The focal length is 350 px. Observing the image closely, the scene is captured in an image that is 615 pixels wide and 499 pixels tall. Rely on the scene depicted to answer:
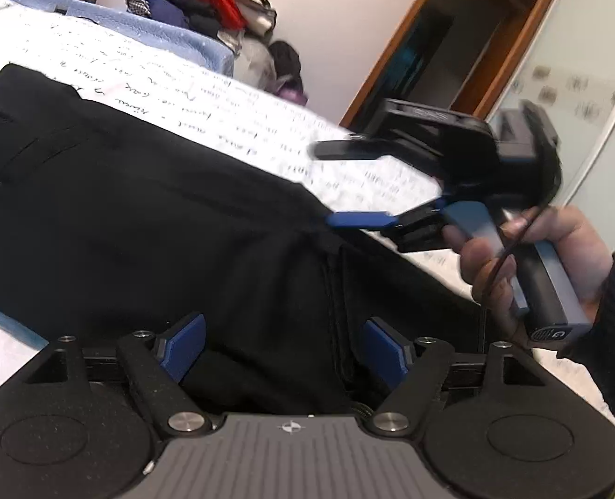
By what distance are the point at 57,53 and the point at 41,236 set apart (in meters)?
0.401

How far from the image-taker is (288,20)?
7.080ft

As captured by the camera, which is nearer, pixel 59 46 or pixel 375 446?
pixel 375 446

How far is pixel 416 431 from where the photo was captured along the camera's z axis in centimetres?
6.1

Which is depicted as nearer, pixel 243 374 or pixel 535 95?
pixel 243 374

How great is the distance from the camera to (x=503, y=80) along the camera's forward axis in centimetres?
140.5

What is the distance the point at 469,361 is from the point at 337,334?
10.3 cm

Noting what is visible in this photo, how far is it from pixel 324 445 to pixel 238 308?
11.8cm

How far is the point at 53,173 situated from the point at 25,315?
10.1 centimetres

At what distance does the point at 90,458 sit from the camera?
4.3cm

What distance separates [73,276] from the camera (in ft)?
0.414

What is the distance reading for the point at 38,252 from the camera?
12.3cm

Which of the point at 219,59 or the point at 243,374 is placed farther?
the point at 219,59

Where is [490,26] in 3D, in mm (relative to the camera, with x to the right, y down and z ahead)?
(1747, -2053, 2420)

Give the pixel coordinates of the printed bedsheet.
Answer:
[182,80]

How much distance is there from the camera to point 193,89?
0.458 meters

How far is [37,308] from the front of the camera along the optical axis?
0.105 metres

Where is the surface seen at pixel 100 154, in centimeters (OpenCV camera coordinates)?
(-13.9, -6.4, 19.8)

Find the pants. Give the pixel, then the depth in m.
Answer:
(131,216), 0.174 m
